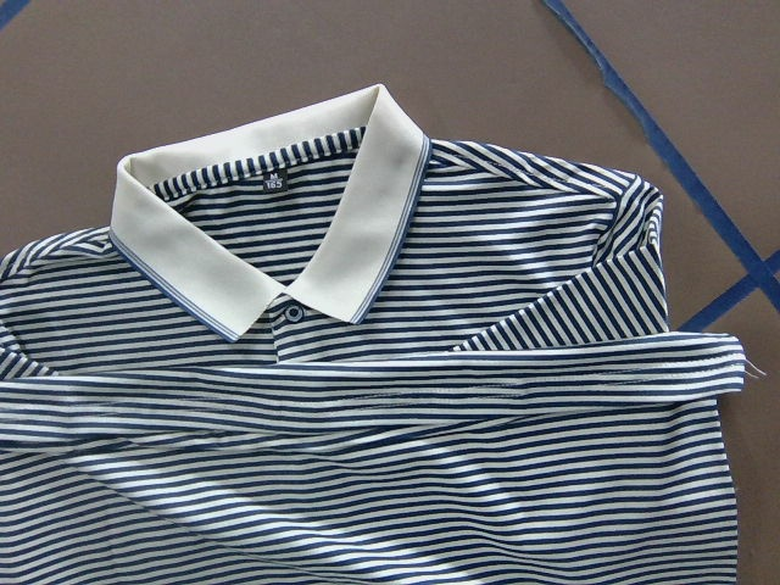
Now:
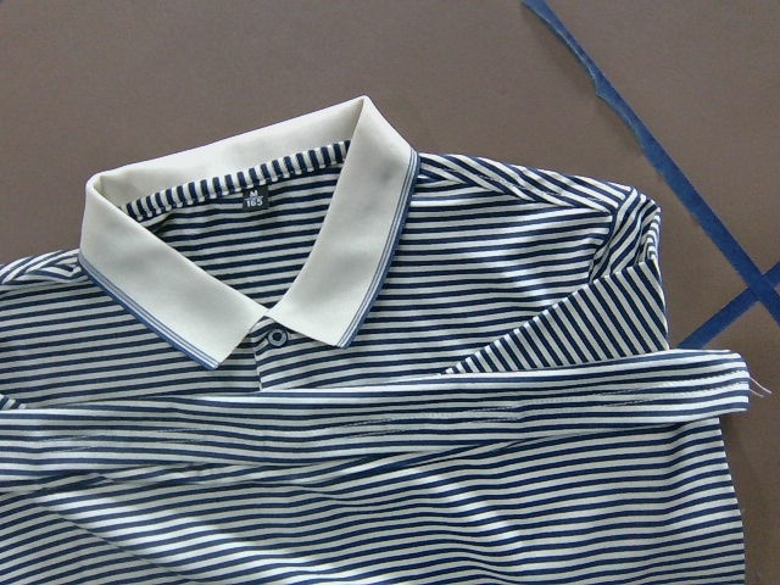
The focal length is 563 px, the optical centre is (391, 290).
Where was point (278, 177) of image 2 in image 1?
[297, 161]
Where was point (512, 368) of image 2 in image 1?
[516, 347]
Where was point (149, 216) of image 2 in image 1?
[175, 196]
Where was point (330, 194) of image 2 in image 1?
[346, 178]
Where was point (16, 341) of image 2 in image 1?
[49, 313]
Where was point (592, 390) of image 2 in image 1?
[593, 369]
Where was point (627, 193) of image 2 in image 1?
[631, 180]
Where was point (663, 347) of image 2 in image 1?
[663, 330]
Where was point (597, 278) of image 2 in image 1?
[600, 262]
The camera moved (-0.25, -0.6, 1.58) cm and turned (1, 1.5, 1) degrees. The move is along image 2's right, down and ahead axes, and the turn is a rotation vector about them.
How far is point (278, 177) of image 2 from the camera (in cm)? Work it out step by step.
In image 1: (297, 161)
Lens distortion: small
With the camera's turn undone = (297, 161) rotated by (-1, -1.5, -1) degrees = (280, 172)
Parallax in y = 172 - 177 = -5 px, too small to triangulate
Depth ≈ 30.6 cm
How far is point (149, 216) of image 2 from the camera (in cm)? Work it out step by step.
In image 1: (175, 196)
Lens distortion: small
With the camera's turn undone = (175, 196) rotated by (-1, -1.5, -1) degrees = (157, 209)
Parallax in x = 157 - 149 = 8 px, too small to triangulate
Depth ≈ 30.8 cm
